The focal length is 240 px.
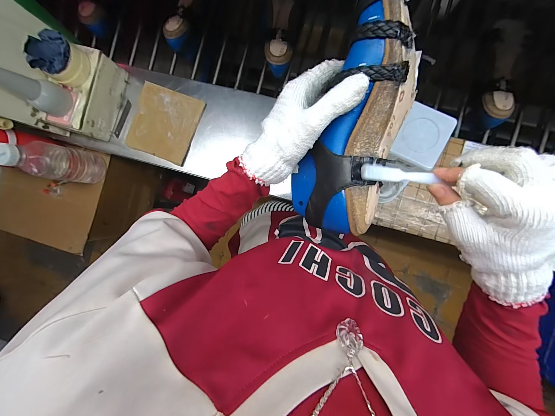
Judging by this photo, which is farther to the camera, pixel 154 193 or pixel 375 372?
pixel 154 193

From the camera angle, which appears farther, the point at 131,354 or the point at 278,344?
the point at 278,344

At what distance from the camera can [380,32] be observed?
196 mm

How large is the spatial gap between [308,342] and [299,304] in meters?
0.030

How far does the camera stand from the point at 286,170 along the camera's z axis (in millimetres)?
261

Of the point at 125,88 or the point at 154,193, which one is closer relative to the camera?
the point at 125,88

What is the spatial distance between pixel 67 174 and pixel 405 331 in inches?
32.66

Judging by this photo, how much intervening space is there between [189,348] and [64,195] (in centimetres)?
88.2

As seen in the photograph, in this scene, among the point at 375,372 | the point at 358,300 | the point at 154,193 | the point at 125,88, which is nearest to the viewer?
the point at 375,372

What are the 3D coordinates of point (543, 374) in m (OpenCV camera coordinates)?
(1.278, 0.800, 1.134)

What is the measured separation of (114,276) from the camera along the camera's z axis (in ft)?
0.592

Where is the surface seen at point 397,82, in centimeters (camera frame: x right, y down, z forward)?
(10.7, -11.2, 20.9)

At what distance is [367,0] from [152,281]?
0.958 feet

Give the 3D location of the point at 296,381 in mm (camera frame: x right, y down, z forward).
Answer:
(11, 104, 141)

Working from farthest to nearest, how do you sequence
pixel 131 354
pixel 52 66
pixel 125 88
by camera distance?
pixel 125 88 → pixel 52 66 → pixel 131 354

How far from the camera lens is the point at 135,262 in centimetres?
20.0

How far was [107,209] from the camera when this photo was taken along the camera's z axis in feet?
2.596

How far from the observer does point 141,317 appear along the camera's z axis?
143 millimetres

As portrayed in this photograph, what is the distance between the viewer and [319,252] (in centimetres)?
26.9

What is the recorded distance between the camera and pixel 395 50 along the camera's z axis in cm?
19.7

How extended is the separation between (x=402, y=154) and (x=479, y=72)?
32.6 cm

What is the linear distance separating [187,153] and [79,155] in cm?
33.1

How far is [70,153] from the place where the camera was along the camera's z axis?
642 millimetres
